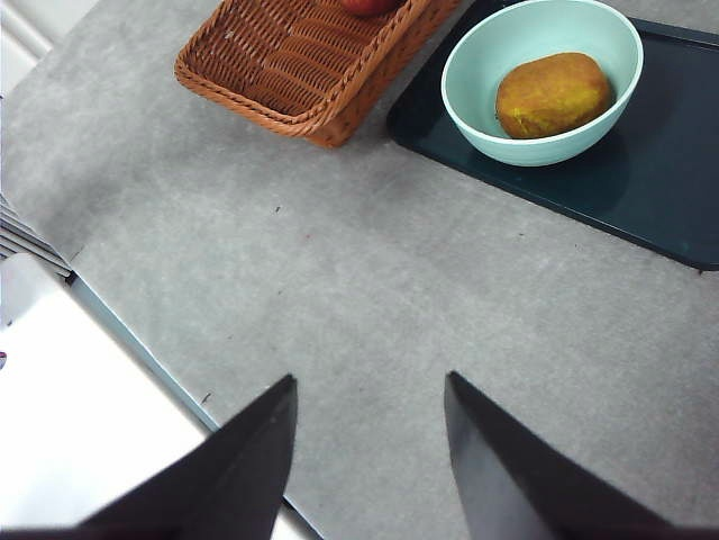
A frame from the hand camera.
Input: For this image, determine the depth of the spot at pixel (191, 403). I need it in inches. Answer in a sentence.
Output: From where the picture was taken, the spot at pixel (191, 403) is about 14.6 inches away.
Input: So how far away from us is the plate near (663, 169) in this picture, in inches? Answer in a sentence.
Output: The plate near (663, 169) appears at a camera distance of 12.6 inches.
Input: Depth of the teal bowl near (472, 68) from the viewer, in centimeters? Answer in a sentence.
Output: Looking through the camera, the teal bowl near (472, 68) is about 35.8 centimeters away.
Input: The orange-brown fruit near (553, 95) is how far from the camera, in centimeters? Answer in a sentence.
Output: Relative to the camera, the orange-brown fruit near (553, 95) sits at a depth of 31.9 centimeters.
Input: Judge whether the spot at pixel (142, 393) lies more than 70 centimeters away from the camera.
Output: Nope.
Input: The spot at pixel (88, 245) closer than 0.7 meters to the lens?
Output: Yep.
